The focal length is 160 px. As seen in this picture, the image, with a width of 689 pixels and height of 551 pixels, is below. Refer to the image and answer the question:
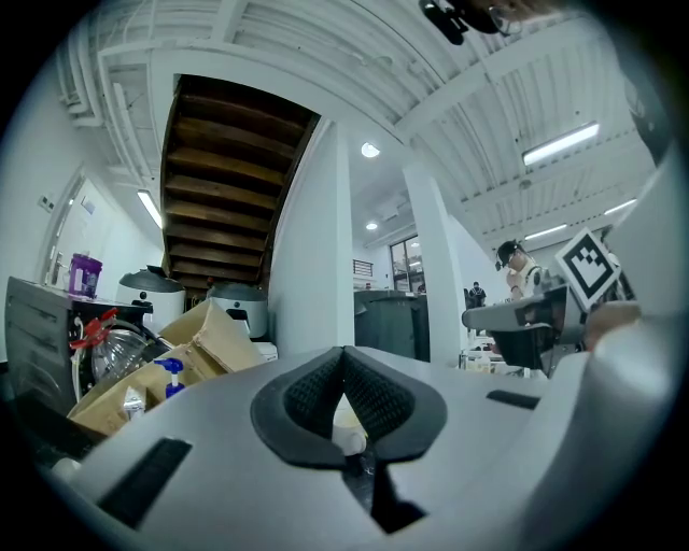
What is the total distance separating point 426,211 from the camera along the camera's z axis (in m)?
1.269

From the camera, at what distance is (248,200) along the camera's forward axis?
4.536 feet

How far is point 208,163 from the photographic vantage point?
39.77 inches

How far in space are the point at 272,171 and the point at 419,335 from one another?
2.019m

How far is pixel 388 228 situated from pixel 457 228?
262.8 centimetres

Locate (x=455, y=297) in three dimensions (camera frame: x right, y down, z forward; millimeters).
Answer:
(798, 189, 1001)

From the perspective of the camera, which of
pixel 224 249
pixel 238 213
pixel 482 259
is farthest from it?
pixel 482 259

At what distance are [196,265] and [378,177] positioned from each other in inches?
190.91

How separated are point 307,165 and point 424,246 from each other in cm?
142.0

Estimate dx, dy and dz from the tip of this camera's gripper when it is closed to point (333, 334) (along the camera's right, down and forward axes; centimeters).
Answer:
(-5.0, 23.2, 59.1)

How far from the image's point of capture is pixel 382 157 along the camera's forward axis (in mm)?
3765

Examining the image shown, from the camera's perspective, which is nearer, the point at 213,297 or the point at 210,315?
the point at 210,315

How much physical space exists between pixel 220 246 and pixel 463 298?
2.514m

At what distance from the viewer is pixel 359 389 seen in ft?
0.284

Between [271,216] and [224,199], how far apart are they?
519 mm

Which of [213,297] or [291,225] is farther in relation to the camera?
[291,225]

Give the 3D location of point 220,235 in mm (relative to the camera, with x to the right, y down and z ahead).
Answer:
(-1367, -399, 1544)

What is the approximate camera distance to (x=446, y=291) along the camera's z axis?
106.7 cm

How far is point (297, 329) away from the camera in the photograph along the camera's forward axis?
1.079m

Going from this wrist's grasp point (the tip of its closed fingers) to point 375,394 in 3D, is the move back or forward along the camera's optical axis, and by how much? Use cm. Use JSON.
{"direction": "back", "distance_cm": 3.5}

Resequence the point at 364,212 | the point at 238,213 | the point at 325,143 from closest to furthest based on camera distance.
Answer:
the point at 325,143 → the point at 238,213 → the point at 364,212

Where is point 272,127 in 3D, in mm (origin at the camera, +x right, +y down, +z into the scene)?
(-594, -1226, 1053)

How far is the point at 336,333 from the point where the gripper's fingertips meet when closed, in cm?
61.1

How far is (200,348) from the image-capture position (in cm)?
21.2

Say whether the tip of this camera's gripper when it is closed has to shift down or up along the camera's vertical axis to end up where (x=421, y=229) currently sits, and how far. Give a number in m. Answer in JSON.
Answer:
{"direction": "up", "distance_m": 0.409}

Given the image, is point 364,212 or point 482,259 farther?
point 364,212

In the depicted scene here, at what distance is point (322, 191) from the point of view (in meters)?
1.033
